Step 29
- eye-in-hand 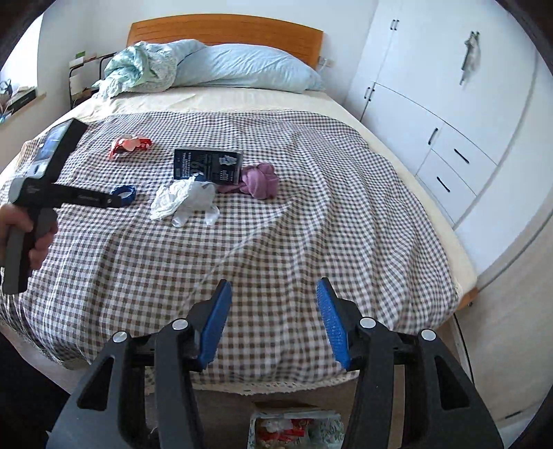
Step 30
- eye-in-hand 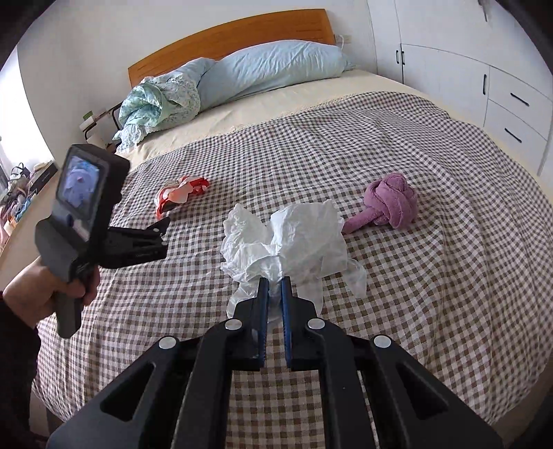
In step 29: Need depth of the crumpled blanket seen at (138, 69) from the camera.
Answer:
About 70.9 centimetres
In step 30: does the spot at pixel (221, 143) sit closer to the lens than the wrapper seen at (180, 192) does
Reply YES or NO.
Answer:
NO
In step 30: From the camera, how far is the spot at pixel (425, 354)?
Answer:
About 13.0 centimetres
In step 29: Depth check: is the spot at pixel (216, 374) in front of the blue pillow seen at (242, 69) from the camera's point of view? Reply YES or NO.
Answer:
YES
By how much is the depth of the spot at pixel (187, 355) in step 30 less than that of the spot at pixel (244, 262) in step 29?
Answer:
22.6 centimetres
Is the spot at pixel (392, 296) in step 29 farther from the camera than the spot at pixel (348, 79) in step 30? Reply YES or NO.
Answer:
NO
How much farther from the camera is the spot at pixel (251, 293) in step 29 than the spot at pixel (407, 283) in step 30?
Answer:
7.4 centimetres
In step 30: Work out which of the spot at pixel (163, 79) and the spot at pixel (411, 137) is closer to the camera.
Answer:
The spot at pixel (411, 137)
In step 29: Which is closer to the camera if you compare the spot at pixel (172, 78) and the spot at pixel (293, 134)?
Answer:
The spot at pixel (293, 134)
